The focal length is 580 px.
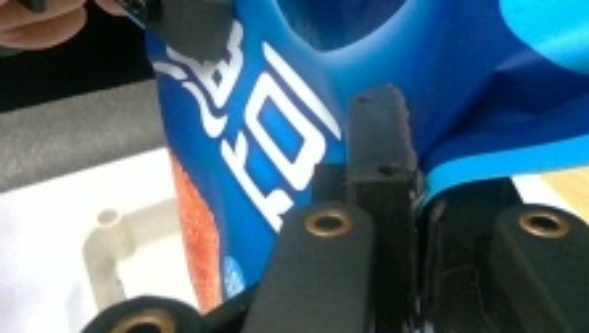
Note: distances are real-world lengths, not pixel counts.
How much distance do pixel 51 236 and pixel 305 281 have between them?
39.6cm

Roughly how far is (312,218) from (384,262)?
0.51 inches

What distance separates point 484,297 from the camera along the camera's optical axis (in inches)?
3.09

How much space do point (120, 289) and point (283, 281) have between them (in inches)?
13.47

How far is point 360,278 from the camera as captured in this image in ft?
0.208

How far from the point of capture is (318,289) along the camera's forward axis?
63mm

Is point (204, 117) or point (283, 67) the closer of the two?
point (283, 67)

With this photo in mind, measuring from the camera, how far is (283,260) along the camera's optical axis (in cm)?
6.8

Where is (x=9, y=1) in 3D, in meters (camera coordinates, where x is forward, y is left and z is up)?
(0.216, 0.105, 0.061)

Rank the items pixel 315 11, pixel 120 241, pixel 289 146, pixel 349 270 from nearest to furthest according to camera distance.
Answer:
1. pixel 349 270
2. pixel 315 11
3. pixel 289 146
4. pixel 120 241

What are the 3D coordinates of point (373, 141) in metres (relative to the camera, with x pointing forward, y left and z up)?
(0.085, -0.012, 0.004)

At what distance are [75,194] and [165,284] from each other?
0.114m

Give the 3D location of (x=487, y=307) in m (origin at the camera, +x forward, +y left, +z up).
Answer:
(0.078, -0.026, -0.019)

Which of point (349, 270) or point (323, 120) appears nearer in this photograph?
point (349, 270)

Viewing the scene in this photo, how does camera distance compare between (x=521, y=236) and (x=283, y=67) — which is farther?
(x=283, y=67)

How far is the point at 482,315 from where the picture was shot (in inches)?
3.15

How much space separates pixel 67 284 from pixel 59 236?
0.042 m

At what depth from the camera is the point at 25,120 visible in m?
1.499

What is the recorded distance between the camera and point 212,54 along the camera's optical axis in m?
0.161

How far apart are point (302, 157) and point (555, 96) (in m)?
0.072

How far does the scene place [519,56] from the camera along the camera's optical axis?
7.2 cm

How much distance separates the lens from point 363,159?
0.082 metres

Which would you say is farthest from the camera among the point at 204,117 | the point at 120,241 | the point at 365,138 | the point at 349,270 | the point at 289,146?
the point at 120,241
